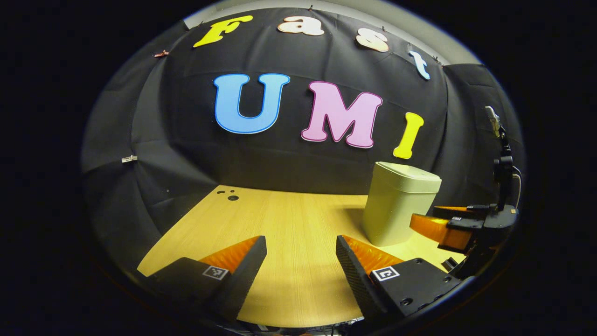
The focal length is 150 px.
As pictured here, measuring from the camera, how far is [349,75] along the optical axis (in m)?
0.517

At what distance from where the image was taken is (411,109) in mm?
571

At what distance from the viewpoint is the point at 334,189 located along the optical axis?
77.4cm

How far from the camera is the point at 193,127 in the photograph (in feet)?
1.843

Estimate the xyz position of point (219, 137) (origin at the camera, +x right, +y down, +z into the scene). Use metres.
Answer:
(-0.365, -0.186, 0.609)

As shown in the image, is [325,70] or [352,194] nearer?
[325,70]

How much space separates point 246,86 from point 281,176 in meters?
0.514

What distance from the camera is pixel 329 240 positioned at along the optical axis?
44.4 cm

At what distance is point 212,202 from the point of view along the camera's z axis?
0.598m

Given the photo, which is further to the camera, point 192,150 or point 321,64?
point 192,150

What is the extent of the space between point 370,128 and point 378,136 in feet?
0.207

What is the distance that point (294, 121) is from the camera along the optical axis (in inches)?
23.96

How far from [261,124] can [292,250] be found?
0.555m

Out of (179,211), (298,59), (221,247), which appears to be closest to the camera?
(221,247)

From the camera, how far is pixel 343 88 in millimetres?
545

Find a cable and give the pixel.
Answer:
[519,180]

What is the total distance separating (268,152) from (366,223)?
1.761ft

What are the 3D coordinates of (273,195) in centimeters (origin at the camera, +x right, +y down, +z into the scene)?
(-12.7, 13.3, 74.5)
